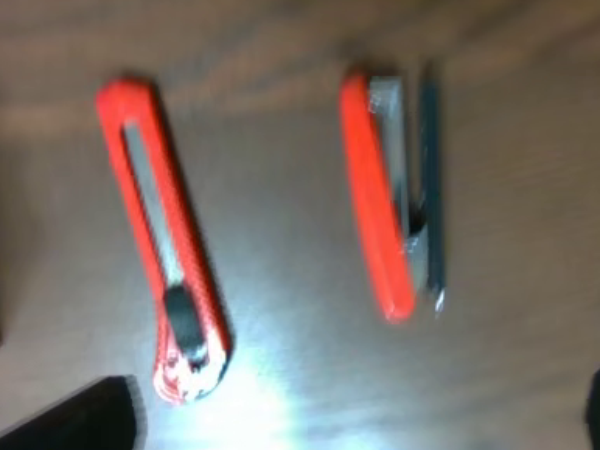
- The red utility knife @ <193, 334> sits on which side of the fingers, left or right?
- Left.
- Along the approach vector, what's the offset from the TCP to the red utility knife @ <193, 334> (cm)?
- 11.8 cm.
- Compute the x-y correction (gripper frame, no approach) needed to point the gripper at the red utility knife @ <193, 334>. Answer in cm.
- 7.4 cm left, 6.9 cm down.
